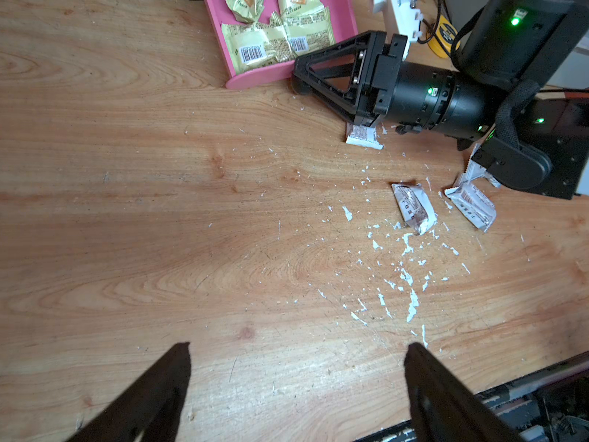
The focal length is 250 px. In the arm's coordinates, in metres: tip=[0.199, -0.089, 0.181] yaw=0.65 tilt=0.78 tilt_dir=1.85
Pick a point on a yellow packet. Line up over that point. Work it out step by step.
Yellow packet: pixel (309, 30)
Spot straight below the gripper: (239, 310)
Offset right in the image: about 0.063 m
Offset up in the image: about 0.299 m
Image right, in the arm's axes = (cos(yaw), sin(yaw)) = (cos(0.65), sin(0.65)) = (0.796, 0.605)
Image up, in the arm's axes = (-sin(yaw), cos(yaw)) = (-0.605, 0.796)
Move = offset right * image right + offset up * image up = 0.063 * (0.796, 0.605) + 0.299 * (-0.605, 0.796) = (-0.131, 0.276) m
New position = tip + move = (0.199, -0.089) + (-0.131, 0.276) = (0.068, 0.187) m
Distance to move = sqrt((-0.131)^2 + 0.276^2) = 0.306 m
Lined up before moving (within 0.02 m)? 0.306 >= 0.02, so no
